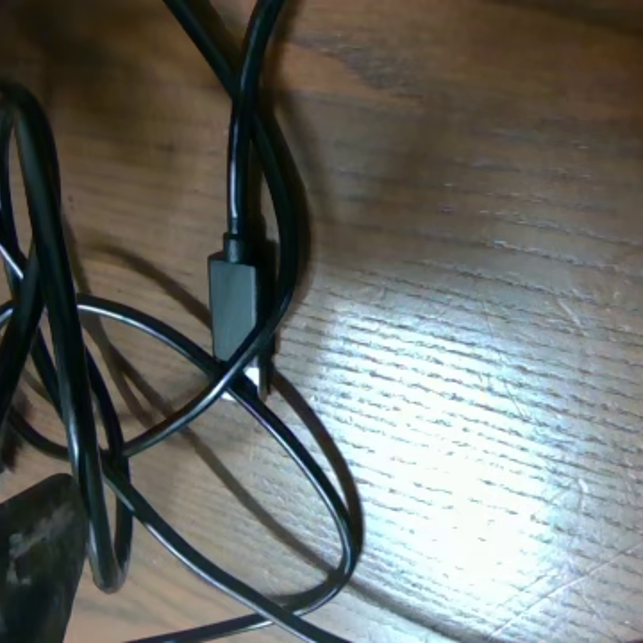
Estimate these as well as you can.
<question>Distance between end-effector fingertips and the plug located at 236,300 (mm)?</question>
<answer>64 millimetres</answer>
